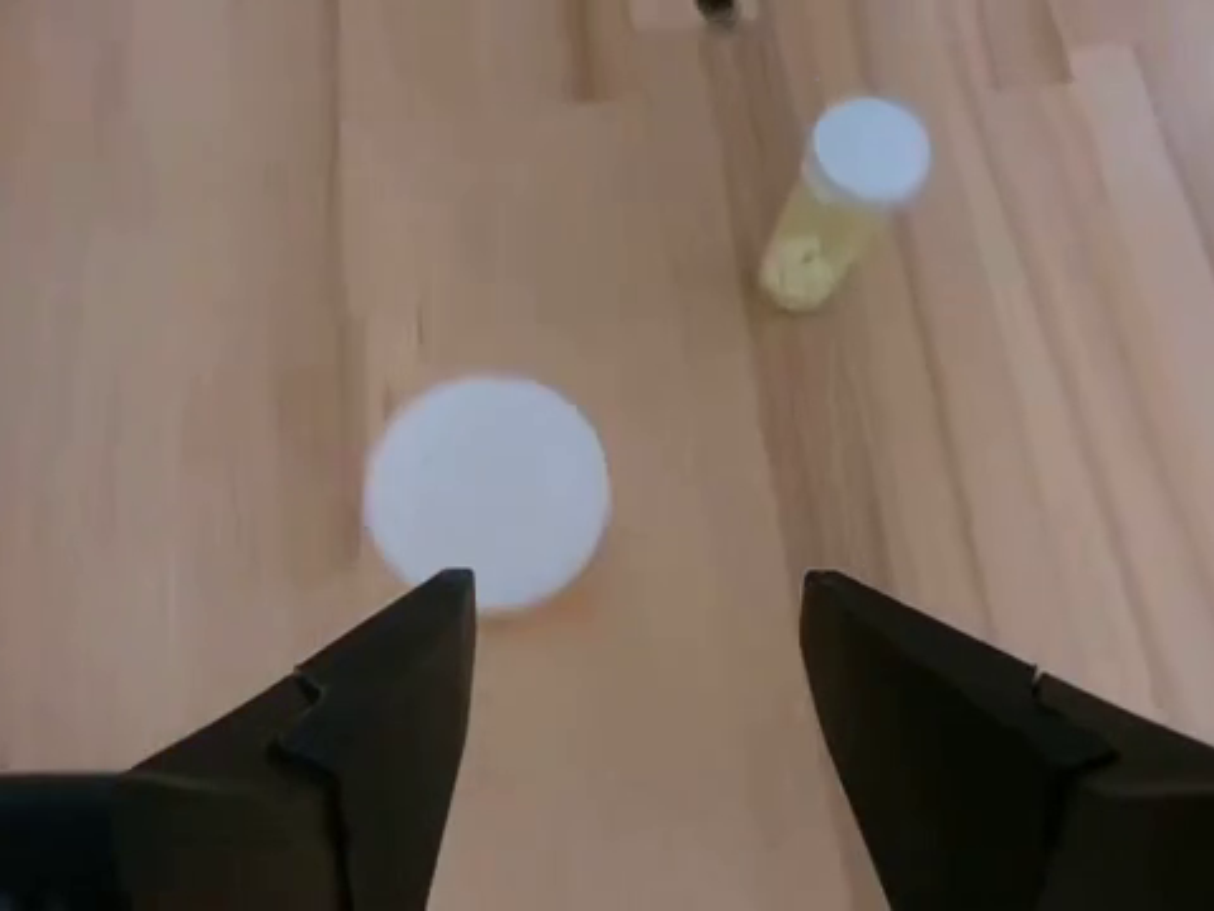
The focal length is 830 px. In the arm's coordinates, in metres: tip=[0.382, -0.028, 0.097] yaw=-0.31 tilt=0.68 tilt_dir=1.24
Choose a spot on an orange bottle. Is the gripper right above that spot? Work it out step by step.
Orange bottle: pixel (489, 489)
Spot straight below the gripper: (609, 666)
Offset right in the picture ≈ -0.024 m
Offset up in the picture ≈ 0.027 m
Picture right, in the arm's axes = (cos(yaw), sin(yaw)) = (cos(-0.31), sin(-0.31)) = (0.952, -0.305)
Picture up, in the arm's axes = (-sin(yaw), cos(yaw)) = (0.305, 0.952)
Move = offset right × picture right + offset up × picture up = -0.024 × (0.952, -0.305) + 0.027 × (0.305, 0.952) = (-0.015, 0.033) m
Target = tip + move = (0.382, -0.028) + (-0.015, 0.033) = (0.367, 0.005) m
Distance to move = √((-0.015)² + 0.033²) = 0.036 m
Lined up (within 0.02 m)? 0.036 ≥ 0.02, so no
